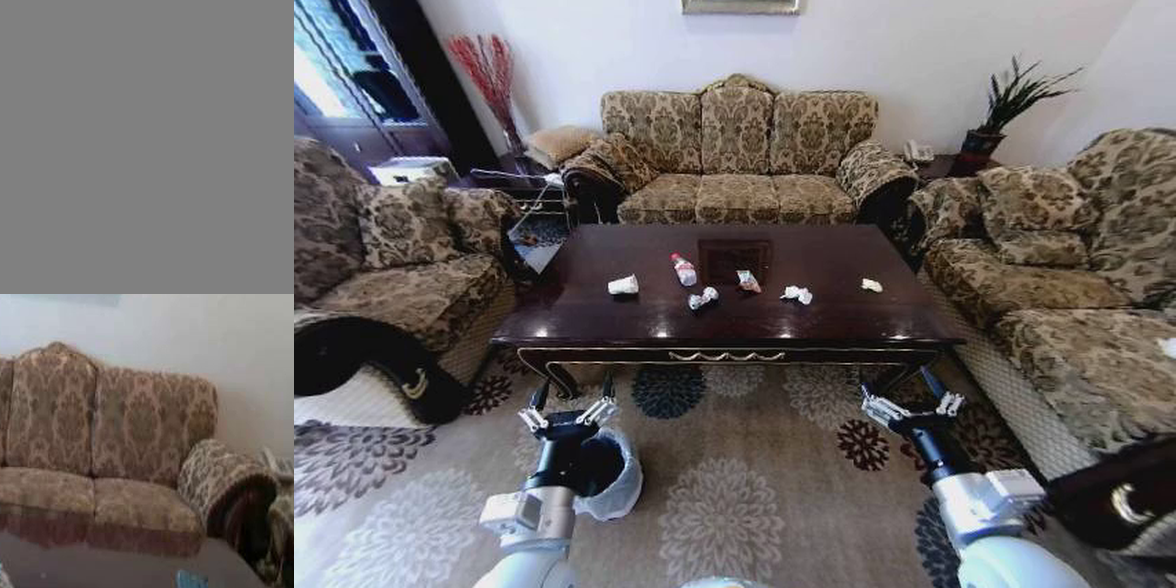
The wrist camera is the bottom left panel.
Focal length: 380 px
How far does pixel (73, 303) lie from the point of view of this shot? I'd say 2.707 meters.
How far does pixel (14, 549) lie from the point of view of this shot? I'd say 1.180 meters.
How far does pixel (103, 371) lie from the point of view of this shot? I'd say 2.529 meters.
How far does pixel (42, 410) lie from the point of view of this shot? I'd say 2.412 meters.
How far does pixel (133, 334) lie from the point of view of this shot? I'd say 2.797 meters.
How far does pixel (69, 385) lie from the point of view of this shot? I'd say 2.463 meters.
